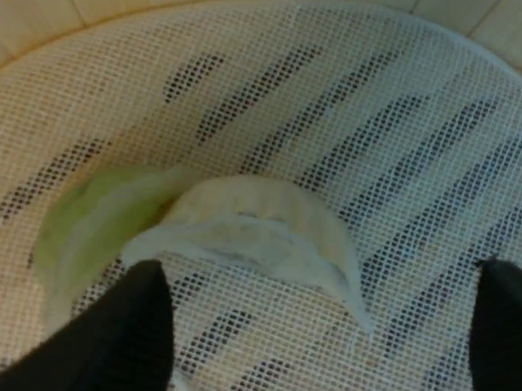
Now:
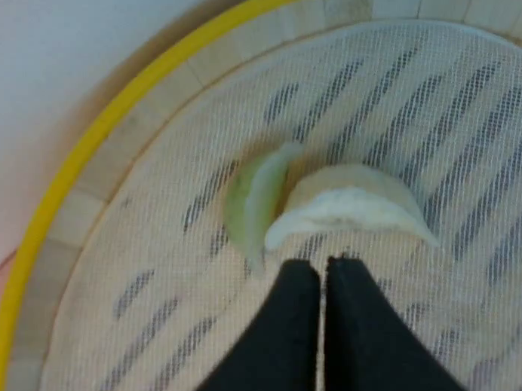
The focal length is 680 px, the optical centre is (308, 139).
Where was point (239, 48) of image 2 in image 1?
out of view
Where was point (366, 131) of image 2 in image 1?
[296, 149]
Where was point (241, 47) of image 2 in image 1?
out of view
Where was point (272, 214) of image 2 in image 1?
[133, 233]
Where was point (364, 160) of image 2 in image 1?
[287, 187]
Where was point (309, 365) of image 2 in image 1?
on the gripper
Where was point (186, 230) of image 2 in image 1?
out of view
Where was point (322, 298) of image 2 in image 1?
on the gripper
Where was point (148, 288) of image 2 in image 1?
out of view
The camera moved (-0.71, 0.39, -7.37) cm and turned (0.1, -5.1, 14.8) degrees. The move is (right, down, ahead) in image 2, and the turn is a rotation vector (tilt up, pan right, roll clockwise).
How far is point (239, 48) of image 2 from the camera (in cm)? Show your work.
In image 1: out of view, so can't triangulate
Depth: about 23.2 cm
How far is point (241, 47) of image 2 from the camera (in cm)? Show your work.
In image 1: out of view, so can't triangulate
Depth: about 23.1 cm
